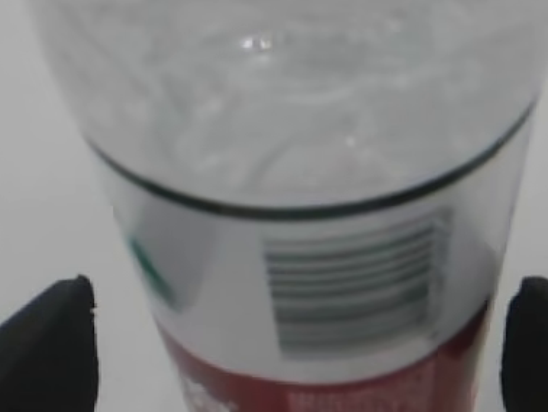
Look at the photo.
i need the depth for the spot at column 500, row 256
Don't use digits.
Eighteen centimetres.

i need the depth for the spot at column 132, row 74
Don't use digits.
Thirty centimetres.

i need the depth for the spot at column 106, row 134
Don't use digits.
Twenty-seven centimetres.

